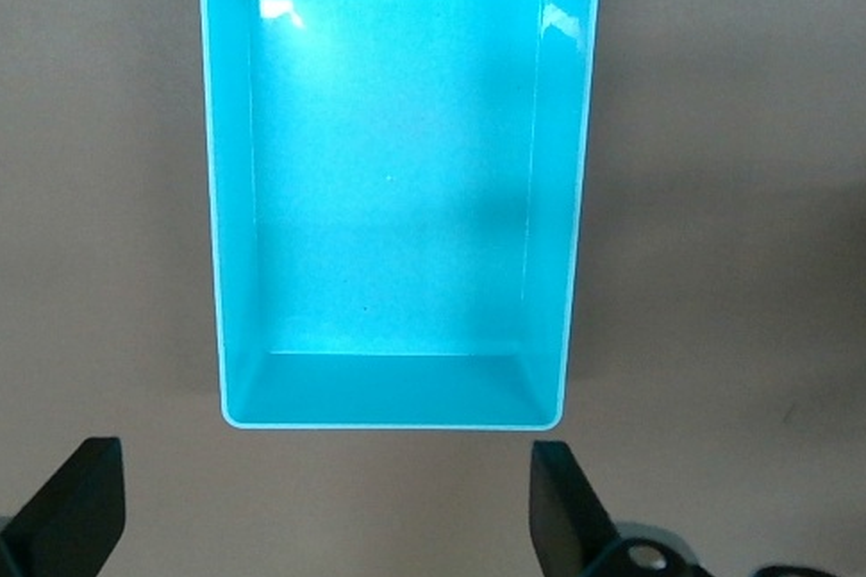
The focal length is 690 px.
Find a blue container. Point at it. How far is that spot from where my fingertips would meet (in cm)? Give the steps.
Where the fingertips would meet: pixel (326, 480), depth ≈ 16.4 cm
Blue container: pixel (399, 190), depth ≈ 55.2 cm
Forward = object depth - fingertip depth = 55.2 - 16.4 = 38.8 cm
Right of the fingertips ≈ 3.3 cm
Down from the fingertips ≈ -8.5 cm
Straight-line distance = sqrt(forward^2 + right^2 + down^2) = sqrt(38.8^2 + 3.3^2 + (-8.5)^2) = 39.9 cm
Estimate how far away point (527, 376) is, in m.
0.55
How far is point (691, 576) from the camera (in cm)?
10.2
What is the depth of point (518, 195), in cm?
55.3
